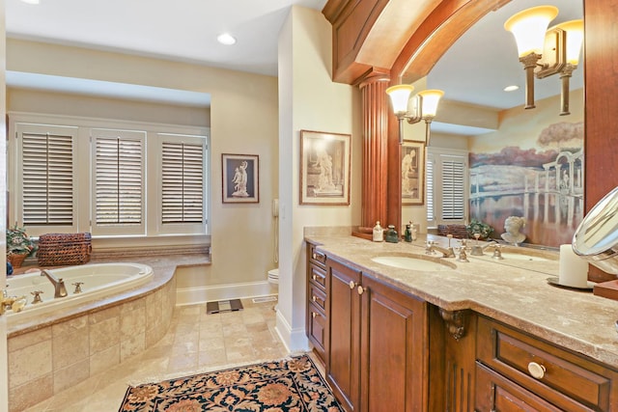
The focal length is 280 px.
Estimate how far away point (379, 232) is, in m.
2.16
